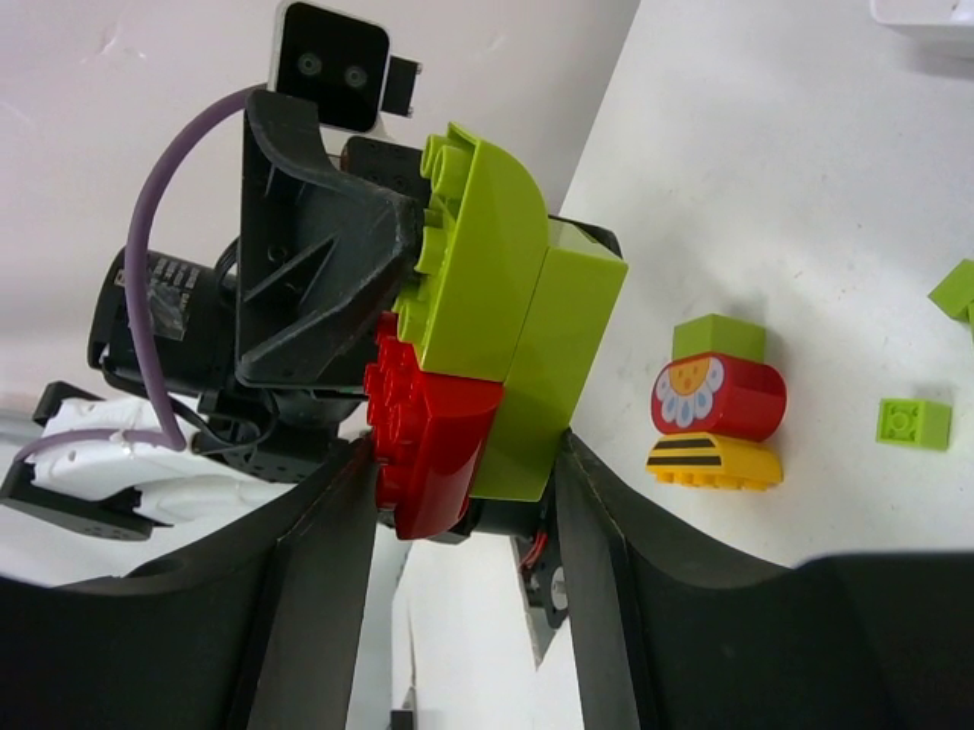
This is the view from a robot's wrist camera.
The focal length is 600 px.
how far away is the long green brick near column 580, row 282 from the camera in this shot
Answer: Looks like 12.8 centimeters.
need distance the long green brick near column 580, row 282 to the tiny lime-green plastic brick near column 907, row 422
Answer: Estimated: 14.5 centimeters.
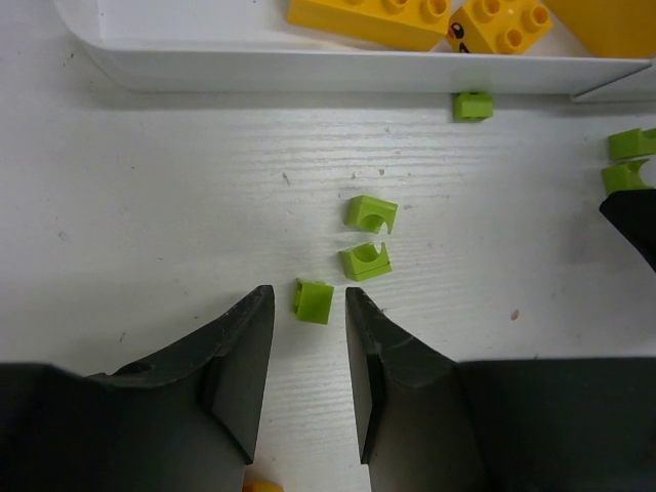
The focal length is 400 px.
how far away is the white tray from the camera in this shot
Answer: Looks like 16.0 centimeters.
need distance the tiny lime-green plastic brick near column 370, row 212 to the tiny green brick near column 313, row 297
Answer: Estimated: 4.2 centimeters.
